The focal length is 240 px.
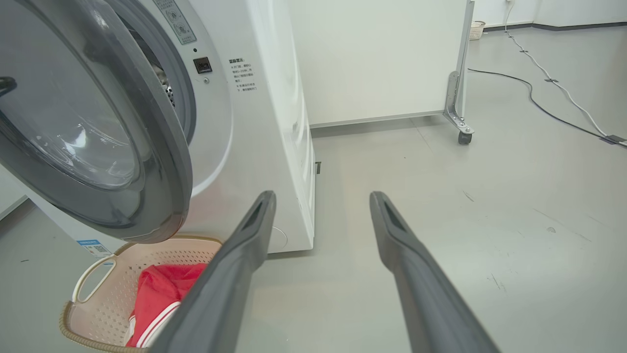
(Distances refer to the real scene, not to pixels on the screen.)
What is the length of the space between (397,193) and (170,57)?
647mm

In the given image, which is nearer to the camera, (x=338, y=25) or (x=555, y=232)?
(x=555, y=232)

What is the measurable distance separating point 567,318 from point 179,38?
78.7 cm

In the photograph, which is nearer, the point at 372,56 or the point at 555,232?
the point at 555,232

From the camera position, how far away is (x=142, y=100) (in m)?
0.223

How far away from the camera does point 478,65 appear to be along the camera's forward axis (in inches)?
61.70

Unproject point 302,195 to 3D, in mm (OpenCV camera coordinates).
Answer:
(-23, 3, 515)

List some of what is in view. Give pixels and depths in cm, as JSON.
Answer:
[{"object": "washing machine", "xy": [274, 123], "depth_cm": 38.5}]

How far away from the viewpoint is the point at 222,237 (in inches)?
21.59

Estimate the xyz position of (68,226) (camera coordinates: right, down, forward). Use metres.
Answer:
(-0.566, 0.075, 0.532)

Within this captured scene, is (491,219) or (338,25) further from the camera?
(338,25)

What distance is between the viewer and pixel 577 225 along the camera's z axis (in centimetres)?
54.3

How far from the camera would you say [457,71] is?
861 millimetres

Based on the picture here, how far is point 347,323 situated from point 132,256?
49.3 cm

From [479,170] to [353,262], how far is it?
0.534 meters

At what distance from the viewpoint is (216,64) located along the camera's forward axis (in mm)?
346

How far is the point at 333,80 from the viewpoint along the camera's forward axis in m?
0.906

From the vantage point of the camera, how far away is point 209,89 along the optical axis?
1.214 feet
